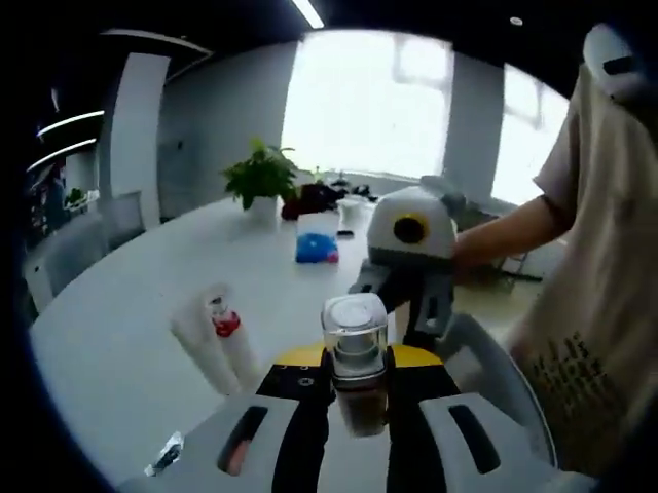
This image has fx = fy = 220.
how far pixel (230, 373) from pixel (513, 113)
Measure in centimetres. 282.5
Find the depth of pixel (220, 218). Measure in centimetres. 94.3
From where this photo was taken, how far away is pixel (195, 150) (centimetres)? 207.4
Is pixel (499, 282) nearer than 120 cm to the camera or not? No
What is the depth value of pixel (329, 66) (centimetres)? 169.9
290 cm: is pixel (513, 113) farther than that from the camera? No
